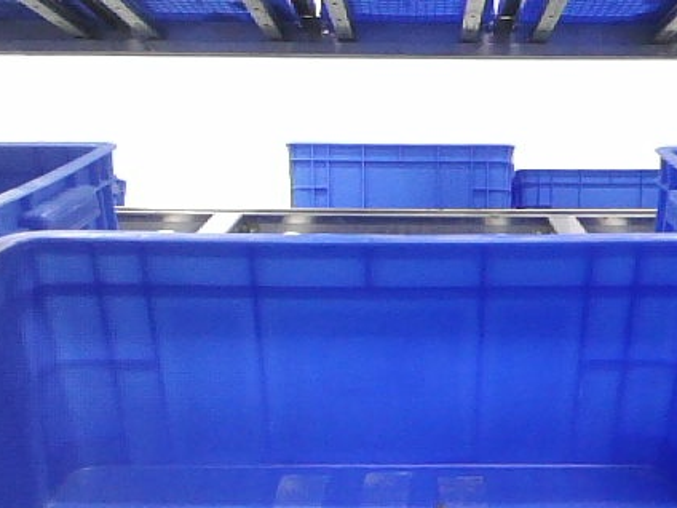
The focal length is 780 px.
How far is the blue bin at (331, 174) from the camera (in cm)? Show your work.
Actual span ≈ 42.7 cm
Edge pixels: (291, 175), (511, 178)
Span in the image = sqrt((511 - 291)^2 + (178 - 175)^2) = 220 px
Distance = focal length * actual span / span in the image = 780 * 42.7 / 220 = 151.4 cm
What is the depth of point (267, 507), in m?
0.492
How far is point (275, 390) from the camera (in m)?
0.507
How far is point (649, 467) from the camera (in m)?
0.534
